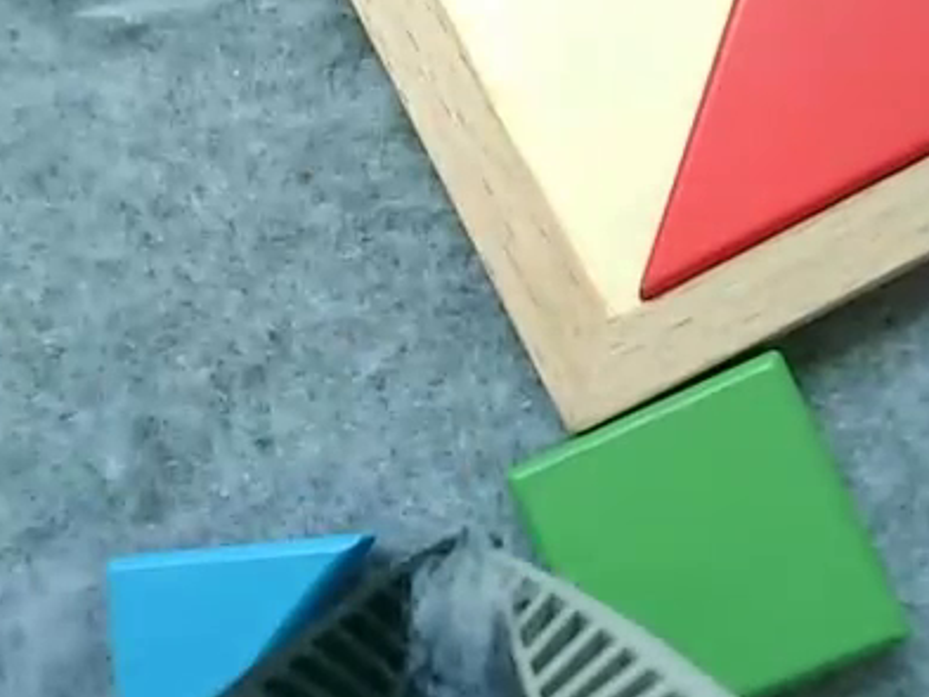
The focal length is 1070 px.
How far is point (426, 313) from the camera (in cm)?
13.7
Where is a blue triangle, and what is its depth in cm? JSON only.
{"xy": [195, 613], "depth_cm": 13.1}
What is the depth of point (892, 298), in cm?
12.7
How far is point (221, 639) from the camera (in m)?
0.130
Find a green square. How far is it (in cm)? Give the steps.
Pixel: (703, 516)
Opposite edges: (644, 410), (769, 691)
Size in pixels = √((769 − 644)² + (691 − 410)²) = 308 px
Physical size ≈ 3.4 cm
Depth = focal length × physical size ÷ size in pixels = 1070 × 3.4 ÷ 308 = 11.8 cm
